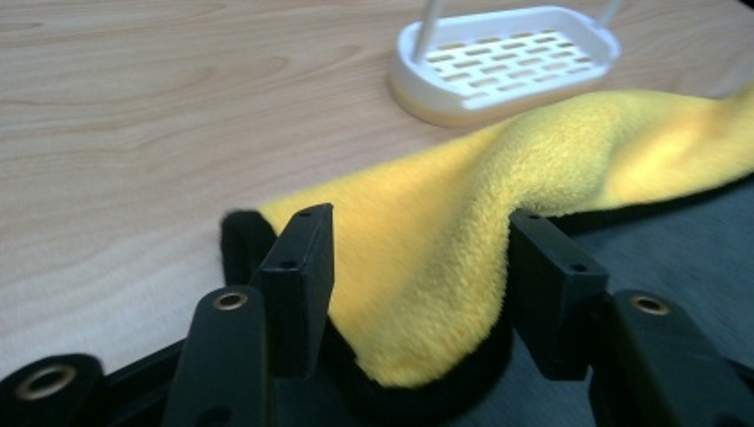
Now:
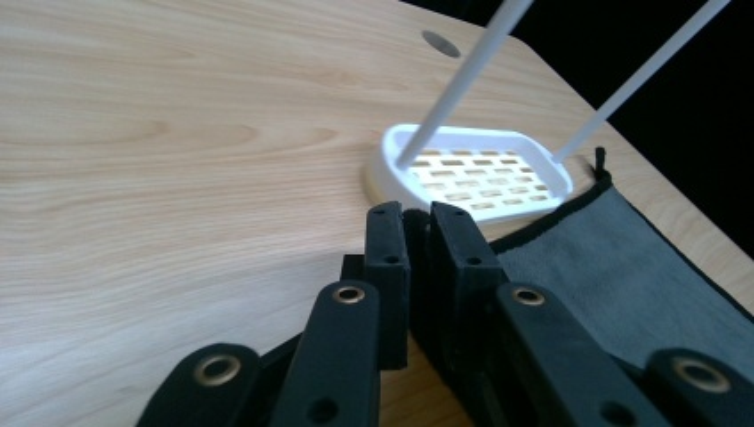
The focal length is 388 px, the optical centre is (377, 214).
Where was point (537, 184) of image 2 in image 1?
[579, 56]
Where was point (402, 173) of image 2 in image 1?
[421, 68]
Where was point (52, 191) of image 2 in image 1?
[143, 132]
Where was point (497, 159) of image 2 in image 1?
[530, 39]
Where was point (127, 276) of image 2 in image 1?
[205, 184]
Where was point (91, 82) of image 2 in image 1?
[151, 46]
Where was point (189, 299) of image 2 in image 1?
[253, 195]
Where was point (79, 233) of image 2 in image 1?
[167, 159]
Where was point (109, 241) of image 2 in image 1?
[188, 161]
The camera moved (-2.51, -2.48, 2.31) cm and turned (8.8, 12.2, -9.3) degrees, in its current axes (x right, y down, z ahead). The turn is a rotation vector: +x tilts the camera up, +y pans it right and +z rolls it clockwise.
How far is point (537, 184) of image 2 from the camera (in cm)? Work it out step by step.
In image 1: (579, 56)
Lens distortion: small
Corrected for the turn = (579, 56) rotated by (-8.8, -12.2, 9.3) degrees = (493, 155)
Shift in x = 493 - 537 = -44 px
Pixels from centre = 493 - 377 = 116 px
Depth = (focal length * move right - pixels from centre * move ahead) / shift = (388 * (-2.51) - 116 * 2.31) / (-44) = (-973.88 - 267.96) / (-44) = -1241.84 / (-44) = 28.2 cm
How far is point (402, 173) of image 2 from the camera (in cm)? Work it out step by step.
In image 1: (421, 68)
Lens distortion: small
Corrected for the turn = (421, 68) rotated by (-8.8, -12.2, 9.3) degrees = (355, 135)
Shift in x = 355 - 402 = -47 px
Pixels from centre = 355 - 377 = -22 px
Depth = (focal length * move right - pixels from centre * move ahead) / shift = (388 * (-2.51) - (-22) * 2.31) / (-47) = (-973.88 - (-50.82)) / (-47) = -923.06 / (-47) = 19.6 cm
